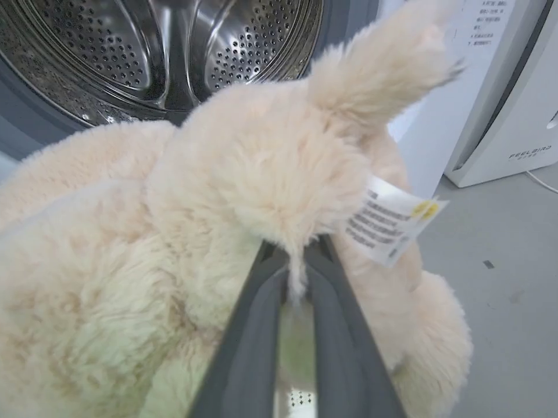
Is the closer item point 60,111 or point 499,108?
point 60,111

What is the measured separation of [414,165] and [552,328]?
46.4 cm

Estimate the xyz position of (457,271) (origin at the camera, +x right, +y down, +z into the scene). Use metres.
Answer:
(0.382, 0.136, 0.584)

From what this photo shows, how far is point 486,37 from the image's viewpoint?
0.814 ft

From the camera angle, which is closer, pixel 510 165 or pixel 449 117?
pixel 449 117

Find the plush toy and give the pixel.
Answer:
[223, 191]

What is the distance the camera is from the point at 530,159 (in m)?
0.71

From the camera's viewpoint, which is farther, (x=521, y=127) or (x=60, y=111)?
(x=521, y=127)

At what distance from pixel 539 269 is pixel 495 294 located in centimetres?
14.1

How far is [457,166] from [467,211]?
0.12m

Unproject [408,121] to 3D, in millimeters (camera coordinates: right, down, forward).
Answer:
(144, -98, 304)

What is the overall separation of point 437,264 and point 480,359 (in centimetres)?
19.4

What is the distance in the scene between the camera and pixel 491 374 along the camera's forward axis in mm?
447

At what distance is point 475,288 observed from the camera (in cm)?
55.5

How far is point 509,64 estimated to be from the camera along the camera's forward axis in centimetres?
52.0

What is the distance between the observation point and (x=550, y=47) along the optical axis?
458 mm

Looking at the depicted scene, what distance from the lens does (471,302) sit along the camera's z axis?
0.54 metres

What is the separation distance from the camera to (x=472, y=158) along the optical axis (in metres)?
0.67
